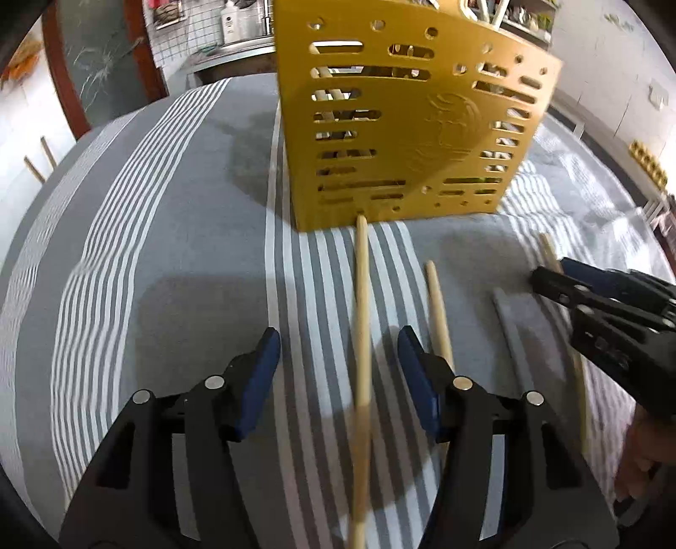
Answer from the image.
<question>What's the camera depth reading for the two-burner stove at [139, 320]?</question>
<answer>Not visible</answer>
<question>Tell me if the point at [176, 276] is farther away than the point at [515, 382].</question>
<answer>Yes</answer>
